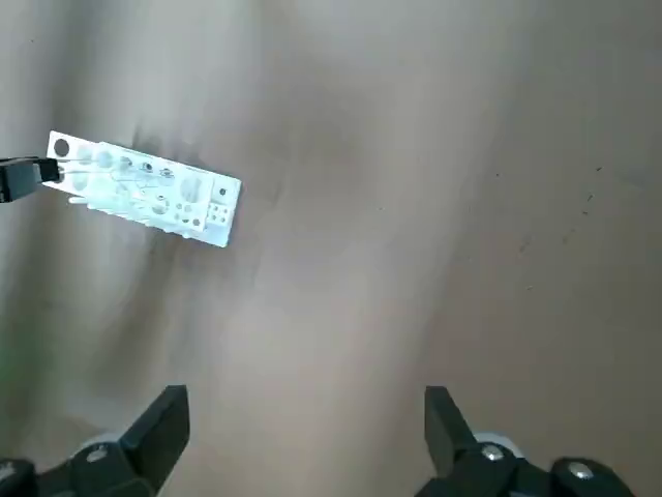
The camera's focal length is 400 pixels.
Q: Is it the case that pixel <58, 414> lies farther from the camera than pixel <483, 369>?
1. No
2. Yes
A: 2
Q: Is it the case that pixel <108, 309> lies farther from the camera than pixel <619, 314>?
1. Yes
2. No
A: 1
Q: Checking: how far is pixel <140, 86> from my camera right now?
1. 10.2 inches
2. 22.3 inches
A: 2
